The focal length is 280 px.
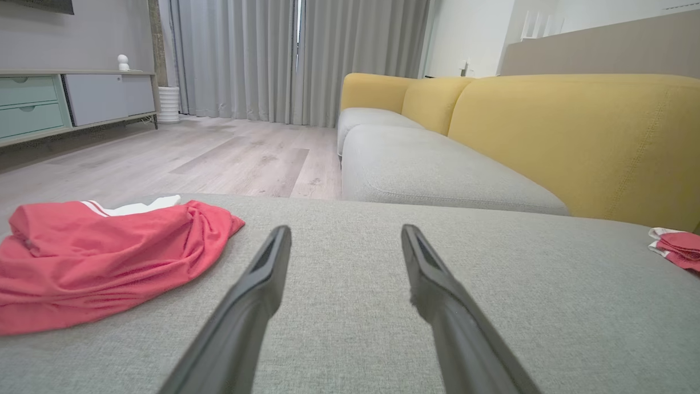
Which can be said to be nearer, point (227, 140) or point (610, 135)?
point (610, 135)

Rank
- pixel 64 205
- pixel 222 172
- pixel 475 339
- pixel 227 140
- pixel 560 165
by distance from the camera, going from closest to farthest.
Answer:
1. pixel 475 339
2. pixel 64 205
3. pixel 560 165
4. pixel 222 172
5. pixel 227 140

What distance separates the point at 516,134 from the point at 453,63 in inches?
68.30

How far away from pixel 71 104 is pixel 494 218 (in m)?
2.39

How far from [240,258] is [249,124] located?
329.1 cm

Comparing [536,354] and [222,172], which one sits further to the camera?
[222,172]

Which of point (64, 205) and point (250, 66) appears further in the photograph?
point (250, 66)

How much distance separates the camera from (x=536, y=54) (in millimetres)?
1451

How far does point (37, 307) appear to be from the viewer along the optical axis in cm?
18.5

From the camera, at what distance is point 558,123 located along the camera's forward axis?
0.86 metres

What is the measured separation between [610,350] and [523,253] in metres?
0.14

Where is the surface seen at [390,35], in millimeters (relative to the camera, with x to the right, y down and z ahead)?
(480, -1929, 3406)

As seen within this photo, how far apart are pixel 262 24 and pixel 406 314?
12.650 ft

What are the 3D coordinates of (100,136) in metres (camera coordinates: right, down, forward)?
(-2.013, -0.495, 2.171)

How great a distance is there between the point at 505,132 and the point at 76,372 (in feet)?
4.26

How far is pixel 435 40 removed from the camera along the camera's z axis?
300.7cm

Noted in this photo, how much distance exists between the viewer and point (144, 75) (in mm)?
2333

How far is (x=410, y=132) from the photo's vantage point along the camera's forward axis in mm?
1334

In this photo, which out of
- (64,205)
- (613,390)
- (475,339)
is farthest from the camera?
(64,205)

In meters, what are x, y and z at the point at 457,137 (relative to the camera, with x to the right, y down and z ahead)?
(0.590, -0.326, 1.554)

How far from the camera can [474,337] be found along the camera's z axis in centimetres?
6.1

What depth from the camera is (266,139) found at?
8.710ft

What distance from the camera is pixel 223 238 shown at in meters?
0.29
